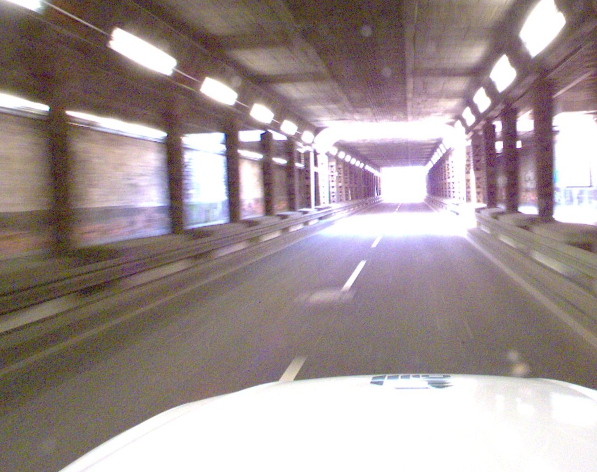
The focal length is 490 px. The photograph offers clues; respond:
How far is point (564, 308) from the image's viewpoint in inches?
222

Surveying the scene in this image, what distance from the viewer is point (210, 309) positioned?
736cm

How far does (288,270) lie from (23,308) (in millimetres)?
5101

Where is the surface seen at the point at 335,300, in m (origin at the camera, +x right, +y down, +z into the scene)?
(0.60, 0.90, 7.16)

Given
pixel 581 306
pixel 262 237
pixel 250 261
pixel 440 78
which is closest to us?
pixel 581 306

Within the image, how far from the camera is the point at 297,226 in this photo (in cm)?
1964

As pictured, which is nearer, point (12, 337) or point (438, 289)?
point (12, 337)

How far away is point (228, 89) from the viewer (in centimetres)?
1270

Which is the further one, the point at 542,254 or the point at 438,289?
the point at 542,254

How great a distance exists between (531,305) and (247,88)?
10756mm

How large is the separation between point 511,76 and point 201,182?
1994cm

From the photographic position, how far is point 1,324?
6.18 metres

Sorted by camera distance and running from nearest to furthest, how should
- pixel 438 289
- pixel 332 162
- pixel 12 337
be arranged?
pixel 12 337, pixel 438 289, pixel 332 162

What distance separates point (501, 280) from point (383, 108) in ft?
40.7

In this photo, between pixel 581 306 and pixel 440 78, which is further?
pixel 440 78

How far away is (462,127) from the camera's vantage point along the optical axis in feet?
66.2

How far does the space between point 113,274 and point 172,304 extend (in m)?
0.98

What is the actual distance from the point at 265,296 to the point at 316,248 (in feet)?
21.6

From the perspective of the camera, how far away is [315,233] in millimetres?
20803

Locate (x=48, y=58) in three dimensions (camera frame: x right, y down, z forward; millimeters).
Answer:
(-3317, -2442, 7463)

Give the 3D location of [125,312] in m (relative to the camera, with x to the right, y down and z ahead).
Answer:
(-2.26, 1.01, 7.60)

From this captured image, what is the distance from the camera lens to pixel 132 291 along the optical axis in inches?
333

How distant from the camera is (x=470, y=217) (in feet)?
60.2
